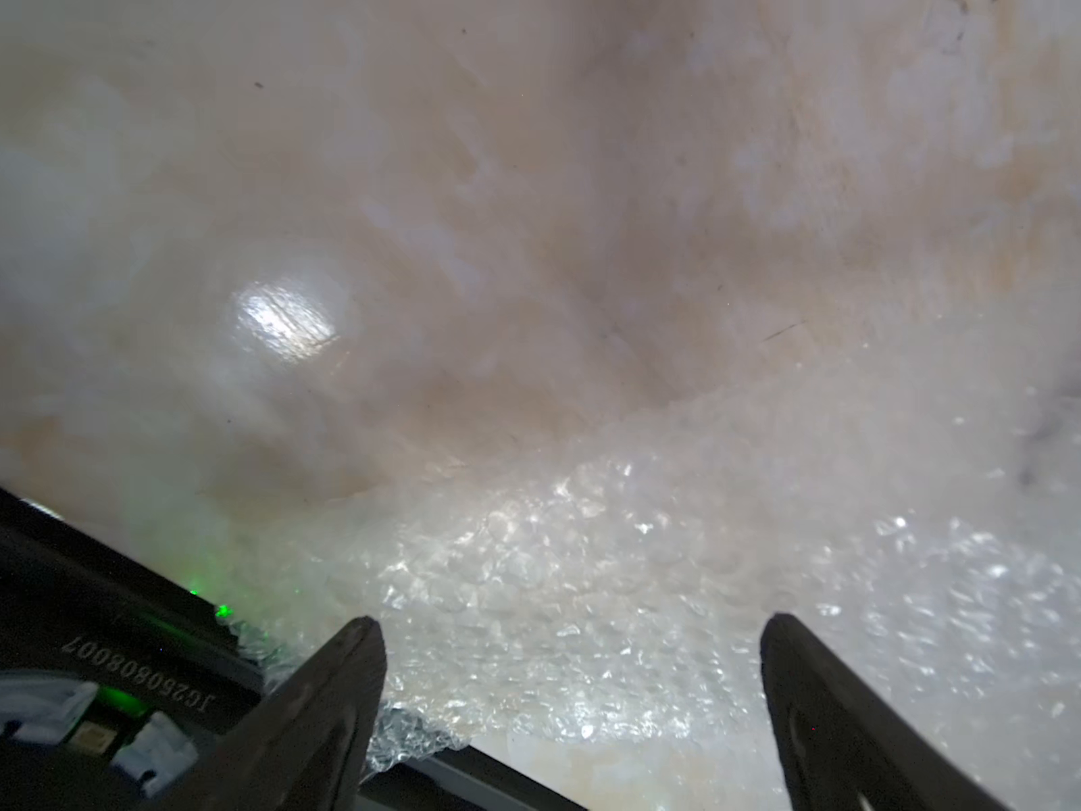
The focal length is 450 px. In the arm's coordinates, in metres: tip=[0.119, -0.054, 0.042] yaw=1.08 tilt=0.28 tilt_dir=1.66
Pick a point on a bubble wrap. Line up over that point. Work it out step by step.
Bubble wrap: pixel (951, 494)
Going straight down, the gripper lands at: (533, 540)
Gap right in the image ~ 0.147 m
Gap up in the image ~ -0.004 m
Image right, in the arm's axes = (cos(yaw), sin(yaw)) = (cos(1.08), sin(1.08)) = (0.471, 0.882)
Image up, in the arm's axes = (-sin(yaw), cos(yaw)) = (-0.882, 0.471)
Move = gap right * image right + gap up * image up = 0.147 * (0.471, 0.882) + (-0.004) * (-0.882, 0.471) = (0.073, 0.128) m
New position = tip + move = (0.119, -0.054) + (0.073, 0.128) = (0.192, 0.074) m
Distance to move = sqrt(0.073**2 + 0.128**2) = 0.147 m
Already lined up (within 0.02 m)? 0.147 >= 0.02, so no
